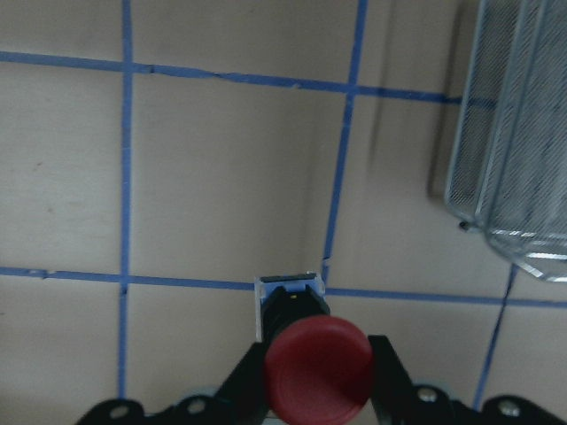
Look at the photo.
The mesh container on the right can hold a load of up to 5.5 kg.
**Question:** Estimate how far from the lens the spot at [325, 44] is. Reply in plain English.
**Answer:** The spot at [325, 44] appears at a camera distance of 436 mm.

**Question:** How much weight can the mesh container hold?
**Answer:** It can hold up to 5.5 kg.

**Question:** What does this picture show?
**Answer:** It shows a round red object at a dark gripper, above a pale surface marked with a grid of blue lines, with part of a mesh container at the right.

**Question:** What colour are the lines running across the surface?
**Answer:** The lines are blue.

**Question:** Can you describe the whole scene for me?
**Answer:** The camera looks down on a dim, pale surface divided into rectangles by blue lines. A dark gripper reaches in from the bottom edge, with a round red object at its centre. Part of a grey mesh container is visible at the upper right.

